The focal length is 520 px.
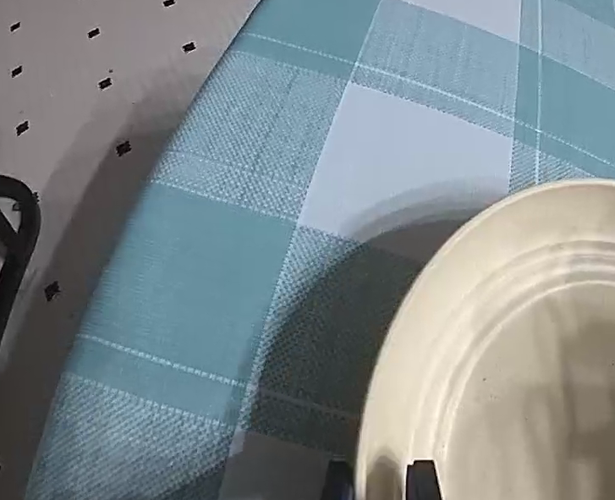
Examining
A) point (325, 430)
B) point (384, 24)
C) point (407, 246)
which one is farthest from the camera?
point (384, 24)

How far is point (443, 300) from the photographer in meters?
0.146

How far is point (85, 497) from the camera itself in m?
0.132

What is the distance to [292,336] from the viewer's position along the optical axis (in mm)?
162

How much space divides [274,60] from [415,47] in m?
0.068

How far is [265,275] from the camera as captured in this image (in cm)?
17.0

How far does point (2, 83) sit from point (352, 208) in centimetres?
85.2

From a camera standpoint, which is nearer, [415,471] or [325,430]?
[415,471]

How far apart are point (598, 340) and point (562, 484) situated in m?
0.053

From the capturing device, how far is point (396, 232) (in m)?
0.184

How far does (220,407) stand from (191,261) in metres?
0.049

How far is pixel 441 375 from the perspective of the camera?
14.4 cm

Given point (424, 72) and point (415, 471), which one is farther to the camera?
point (424, 72)

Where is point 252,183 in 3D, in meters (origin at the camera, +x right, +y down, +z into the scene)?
(-0.020, -0.024, 0.186)

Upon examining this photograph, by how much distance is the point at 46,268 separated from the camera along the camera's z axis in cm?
62.3

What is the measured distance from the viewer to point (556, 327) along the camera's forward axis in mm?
159

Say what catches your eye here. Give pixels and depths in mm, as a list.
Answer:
- beige plate [598, 423]: 148 mm
- table [387, 118]: 208 mm

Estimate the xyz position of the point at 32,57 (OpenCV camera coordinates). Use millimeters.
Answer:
(-495, -360, 795)
